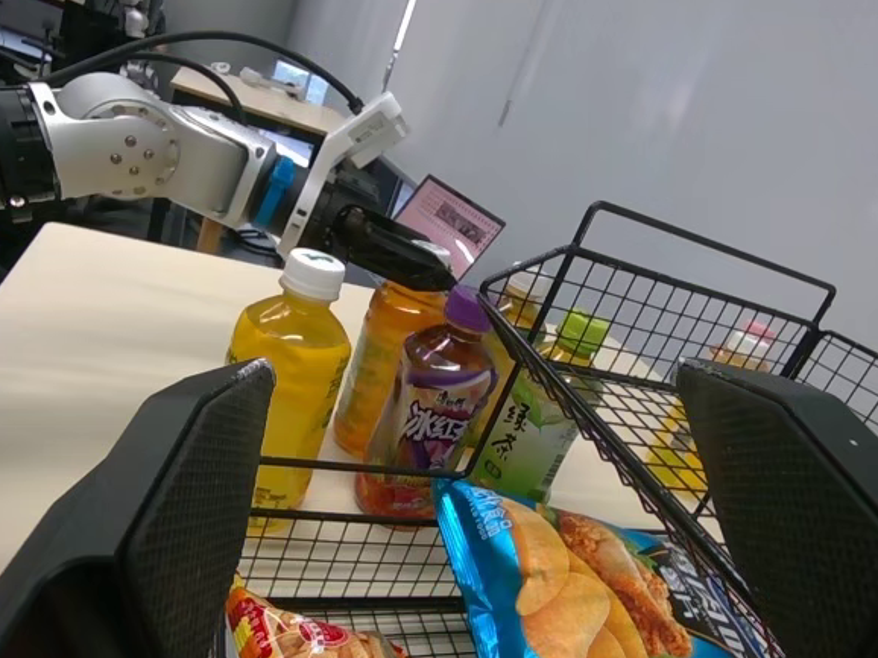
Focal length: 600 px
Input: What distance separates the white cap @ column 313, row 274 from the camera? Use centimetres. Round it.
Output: About 29 centimetres from the camera.
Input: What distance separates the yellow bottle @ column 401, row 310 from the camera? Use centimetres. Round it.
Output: About 37 centimetres from the camera.
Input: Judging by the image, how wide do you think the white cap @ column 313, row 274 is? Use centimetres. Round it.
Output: My estimate is 3 centimetres.
